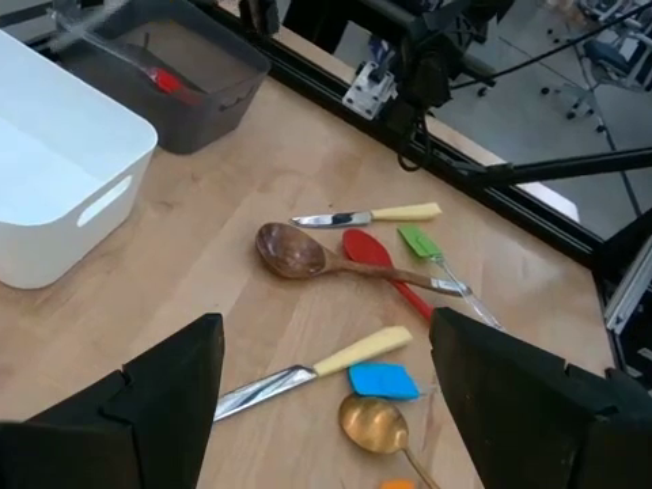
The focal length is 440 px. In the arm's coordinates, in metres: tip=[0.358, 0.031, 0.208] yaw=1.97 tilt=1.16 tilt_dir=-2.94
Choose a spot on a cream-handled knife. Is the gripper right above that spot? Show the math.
Cream-handled knife: at (391, 338)
Spot straight below the gripper: below the picture
Gap right in the picture ≈ 0.177 m
Gap up in the picture ≈ 0.152 m
Picture right, in the arm's axes = (cos(yaw), sin(yaw)) = (cos(1.97), sin(1.97)) = (-0.389, 0.921)
Picture up, in the arm's axes = (-sin(yaw), cos(yaw)) = (-0.921, -0.389)
Move = gap right × picture right + gap up × picture up = 0.177 × (-0.389, 0.921) + 0.152 × (-0.921, -0.389) = (-0.209, 0.104) m
New position = tip + move = (0.358, 0.031) + (-0.209, 0.104) = (0.149, 0.135) m
Distance to move = √((-0.209)² + 0.104²) = 0.233 m
Lined up (within 0.02 m)? 0.233 ≥ 0.02, so no
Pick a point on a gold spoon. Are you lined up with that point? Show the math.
Gold spoon: at (374, 423)
Spot straight below the gripper: below the picture
Gap right in the picture ≈ 0.150 m
Gap up in the picture ≈ 0.075 m
Picture right, in the arm's axes = (cos(yaw), sin(yaw)) = (cos(1.97), sin(1.97)) = (-0.389, 0.921)
Picture up, in the arm's axes = (-sin(yaw), cos(yaw)) = (-0.921, -0.389)
Move = gap right × picture right + gap up × picture up = 0.150 × (-0.389, 0.921) + 0.075 × (-0.921, -0.389) = (-0.127, 0.109) m
New position = tip + move = (0.358, 0.031) + (-0.127, 0.109) = (0.231, 0.140) m
Distance to move = √((-0.127)² + 0.109²) = 0.167 m
Lined up (within 0.02 m)? 0.167 ≥ 0.02, so no
